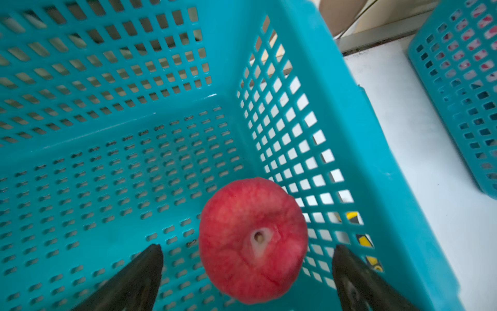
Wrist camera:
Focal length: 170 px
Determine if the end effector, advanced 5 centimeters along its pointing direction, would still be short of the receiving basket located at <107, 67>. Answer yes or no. Yes.
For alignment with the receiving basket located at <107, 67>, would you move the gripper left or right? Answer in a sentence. To grasp the receiving basket located at <107, 67>, the jaws have to slide left.
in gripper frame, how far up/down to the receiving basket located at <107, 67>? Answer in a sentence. For the arm to point straight at the receiving basket located at <107, 67>, its up/down shift in the gripper frame is 8.4 centimeters up.
